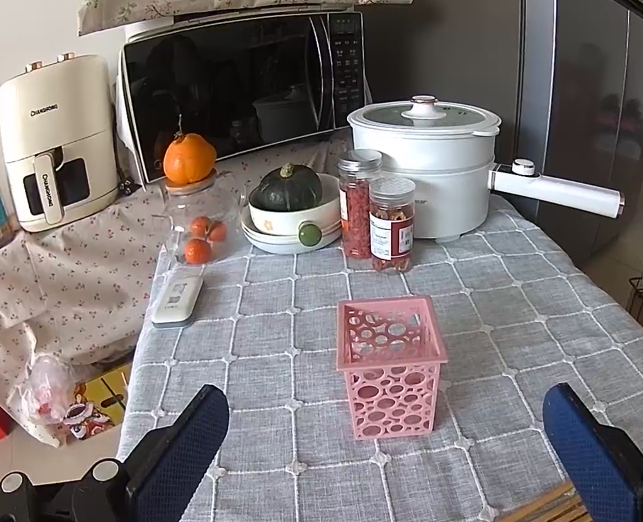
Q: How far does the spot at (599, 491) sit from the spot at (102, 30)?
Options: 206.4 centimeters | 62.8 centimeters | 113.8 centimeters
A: 62.8 centimeters
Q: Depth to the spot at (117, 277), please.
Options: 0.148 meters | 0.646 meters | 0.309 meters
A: 0.646 meters
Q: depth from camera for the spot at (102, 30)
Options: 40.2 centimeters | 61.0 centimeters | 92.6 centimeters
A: 40.2 centimeters
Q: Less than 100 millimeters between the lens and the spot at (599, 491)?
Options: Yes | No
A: Yes
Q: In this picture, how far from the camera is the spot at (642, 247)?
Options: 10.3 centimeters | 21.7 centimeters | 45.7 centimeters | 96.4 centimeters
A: 96.4 centimeters
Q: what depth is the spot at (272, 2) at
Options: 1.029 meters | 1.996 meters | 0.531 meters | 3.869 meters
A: 0.531 meters
